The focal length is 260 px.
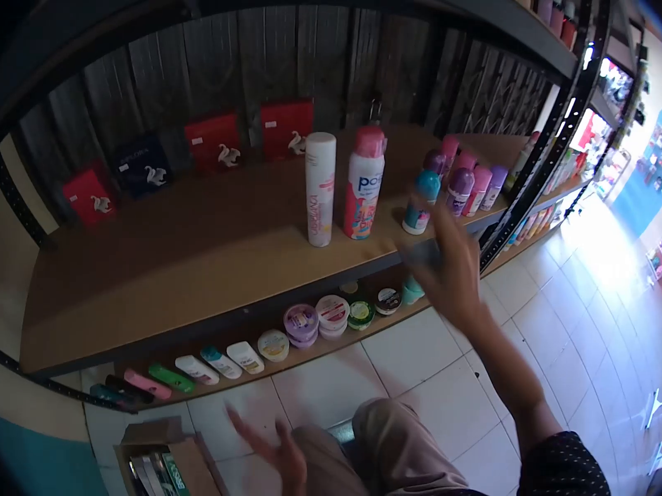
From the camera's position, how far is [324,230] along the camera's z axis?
351mm

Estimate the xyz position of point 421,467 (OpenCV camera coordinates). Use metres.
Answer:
(0.186, 0.457, 0.356)

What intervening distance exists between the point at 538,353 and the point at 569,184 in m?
0.735

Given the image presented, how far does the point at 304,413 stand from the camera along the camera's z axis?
62.0 cm

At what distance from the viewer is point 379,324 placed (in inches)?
27.82

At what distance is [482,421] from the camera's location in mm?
524

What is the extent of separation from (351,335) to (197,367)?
425 millimetres

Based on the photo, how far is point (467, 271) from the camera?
0.682 ft

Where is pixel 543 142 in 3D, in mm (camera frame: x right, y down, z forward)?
(424, -219, 344)

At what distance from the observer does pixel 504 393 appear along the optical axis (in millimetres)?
228

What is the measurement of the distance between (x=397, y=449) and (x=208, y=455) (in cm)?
53.9

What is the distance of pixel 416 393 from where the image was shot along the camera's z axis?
0.646 meters

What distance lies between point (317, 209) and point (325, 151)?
0.267ft

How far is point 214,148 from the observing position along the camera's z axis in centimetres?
43.5

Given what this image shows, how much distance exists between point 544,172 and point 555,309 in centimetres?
78.0

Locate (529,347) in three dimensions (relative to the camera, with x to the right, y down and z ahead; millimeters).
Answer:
(774, 384, 710)

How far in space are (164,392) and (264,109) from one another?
2.615 ft

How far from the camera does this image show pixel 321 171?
0.276 meters
